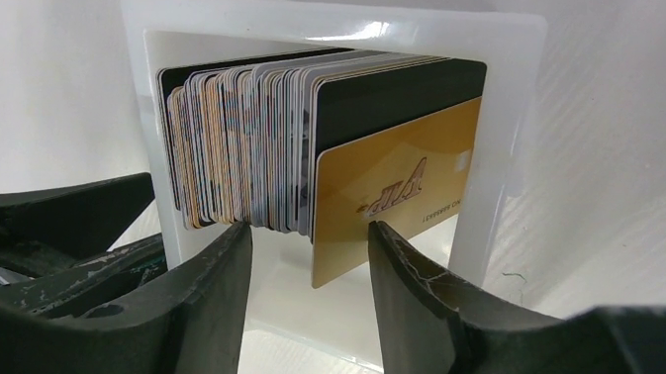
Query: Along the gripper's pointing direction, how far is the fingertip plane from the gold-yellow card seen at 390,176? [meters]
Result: 0.008
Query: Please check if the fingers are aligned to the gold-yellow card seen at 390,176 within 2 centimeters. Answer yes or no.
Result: No.
